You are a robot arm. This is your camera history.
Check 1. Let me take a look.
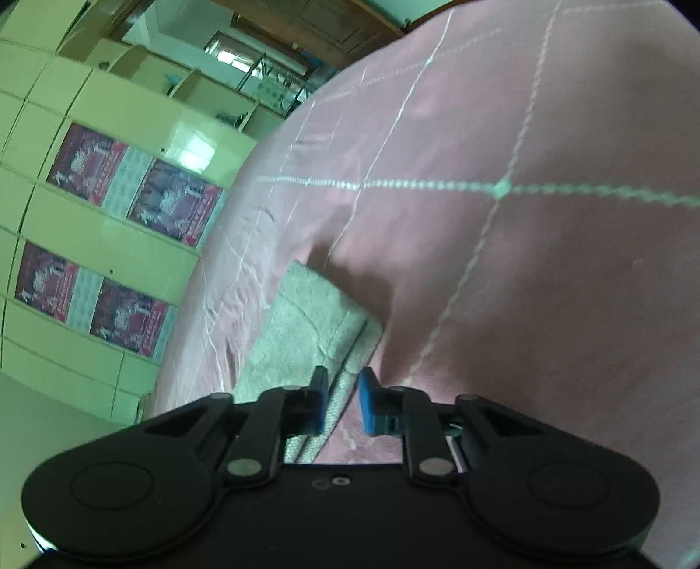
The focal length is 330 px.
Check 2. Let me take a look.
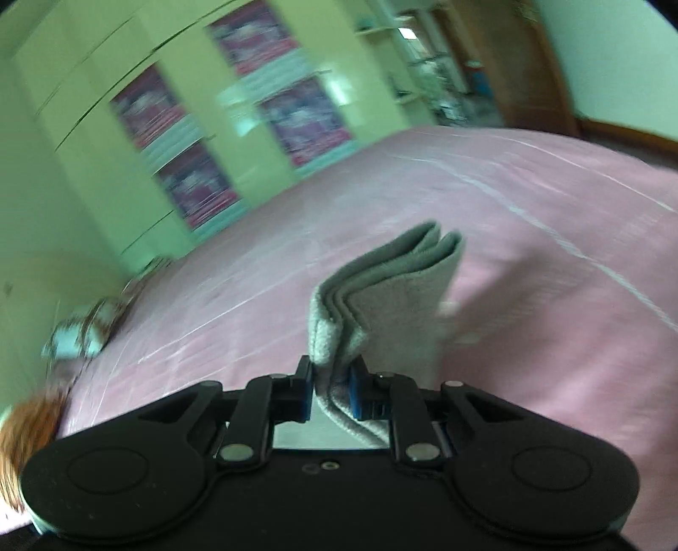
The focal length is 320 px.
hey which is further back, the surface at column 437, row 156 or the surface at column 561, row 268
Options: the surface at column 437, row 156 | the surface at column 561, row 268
the surface at column 437, row 156
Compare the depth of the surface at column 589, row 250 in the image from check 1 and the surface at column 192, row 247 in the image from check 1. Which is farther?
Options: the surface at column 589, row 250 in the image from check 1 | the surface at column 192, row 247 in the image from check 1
the surface at column 192, row 247 in the image from check 1
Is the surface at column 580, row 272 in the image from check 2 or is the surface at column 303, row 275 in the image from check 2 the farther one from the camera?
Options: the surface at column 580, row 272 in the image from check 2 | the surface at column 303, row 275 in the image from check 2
the surface at column 303, row 275 in the image from check 2
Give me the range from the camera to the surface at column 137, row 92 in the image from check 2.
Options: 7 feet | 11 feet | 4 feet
4 feet
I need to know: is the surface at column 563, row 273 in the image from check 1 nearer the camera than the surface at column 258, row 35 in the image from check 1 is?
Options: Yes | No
Yes
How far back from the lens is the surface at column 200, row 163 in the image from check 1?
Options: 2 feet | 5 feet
5 feet
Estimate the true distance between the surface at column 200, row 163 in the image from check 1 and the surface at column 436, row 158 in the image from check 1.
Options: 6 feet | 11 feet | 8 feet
6 feet
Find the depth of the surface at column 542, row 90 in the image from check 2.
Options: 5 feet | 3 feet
5 feet
